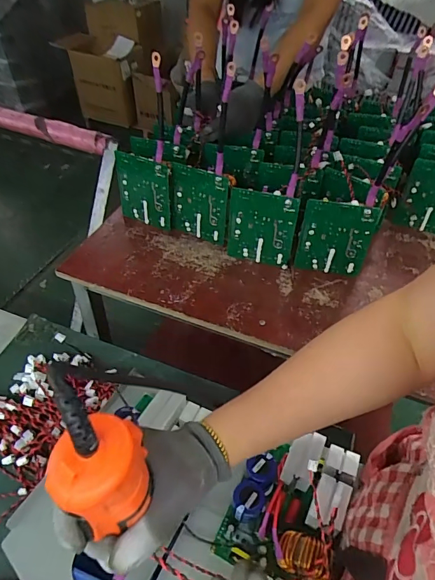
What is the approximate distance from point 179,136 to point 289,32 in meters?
0.428

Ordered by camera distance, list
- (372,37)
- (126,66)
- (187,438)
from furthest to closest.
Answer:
(126,66)
(372,37)
(187,438)

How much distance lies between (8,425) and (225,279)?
1.385 feet

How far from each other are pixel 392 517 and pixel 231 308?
16.51 inches

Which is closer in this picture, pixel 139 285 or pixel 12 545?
pixel 12 545

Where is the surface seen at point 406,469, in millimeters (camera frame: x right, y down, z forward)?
(172, 163, 365)

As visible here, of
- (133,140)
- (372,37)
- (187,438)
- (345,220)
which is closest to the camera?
(187,438)

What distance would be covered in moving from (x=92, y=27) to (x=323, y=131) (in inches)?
76.27

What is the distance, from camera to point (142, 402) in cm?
55.2

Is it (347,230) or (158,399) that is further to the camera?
(347,230)

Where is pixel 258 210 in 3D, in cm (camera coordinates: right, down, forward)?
(7.2, -14.1, 71.1)

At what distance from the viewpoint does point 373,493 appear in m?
0.374

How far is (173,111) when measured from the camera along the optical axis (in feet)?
7.821

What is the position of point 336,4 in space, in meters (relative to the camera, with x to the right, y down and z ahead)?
(0.280, -0.674, 0.949)

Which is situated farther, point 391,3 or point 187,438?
point 391,3

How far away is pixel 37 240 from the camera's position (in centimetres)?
204.4

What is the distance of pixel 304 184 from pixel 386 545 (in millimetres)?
606

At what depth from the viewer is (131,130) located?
239.3 centimetres

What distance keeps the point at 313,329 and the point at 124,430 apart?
0.517 metres

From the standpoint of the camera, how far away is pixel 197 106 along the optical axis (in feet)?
2.611

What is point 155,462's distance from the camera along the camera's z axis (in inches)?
10.62

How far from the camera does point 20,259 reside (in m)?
1.969

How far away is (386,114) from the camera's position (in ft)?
3.039
